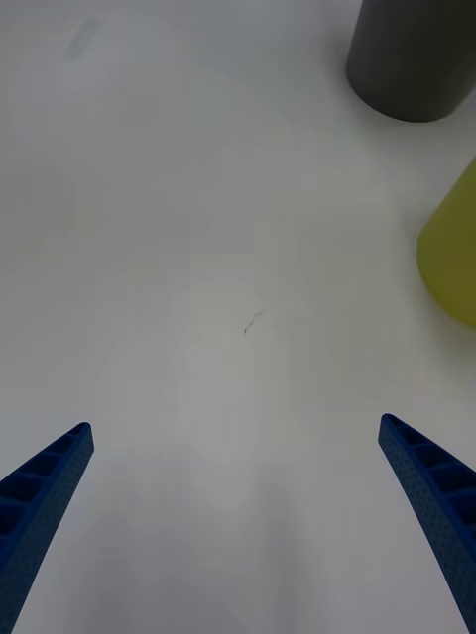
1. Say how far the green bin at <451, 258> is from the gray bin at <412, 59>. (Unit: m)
Roughly 0.243 m.
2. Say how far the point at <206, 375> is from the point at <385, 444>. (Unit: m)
Roughly 0.187 m.
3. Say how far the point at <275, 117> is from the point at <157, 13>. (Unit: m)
Roughly 0.223 m.
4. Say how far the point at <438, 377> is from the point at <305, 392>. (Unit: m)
Roughly 0.133 m.
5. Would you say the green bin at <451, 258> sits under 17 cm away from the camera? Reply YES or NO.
NO
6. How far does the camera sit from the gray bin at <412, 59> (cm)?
Roughly 42.6 cm.
